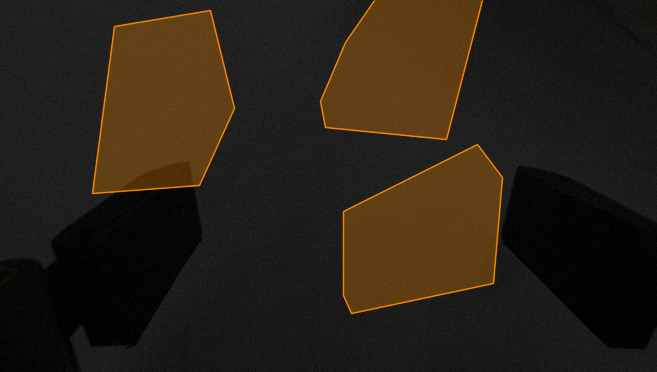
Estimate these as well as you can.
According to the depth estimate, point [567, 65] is 15.6 cm from the camera.
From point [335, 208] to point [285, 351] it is 5.4 cm.
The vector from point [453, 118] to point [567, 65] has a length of 6.4 cm.
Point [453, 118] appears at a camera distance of 14.7 cm.
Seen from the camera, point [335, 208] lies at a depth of 13.3 cm.
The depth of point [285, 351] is 11.3 cm.
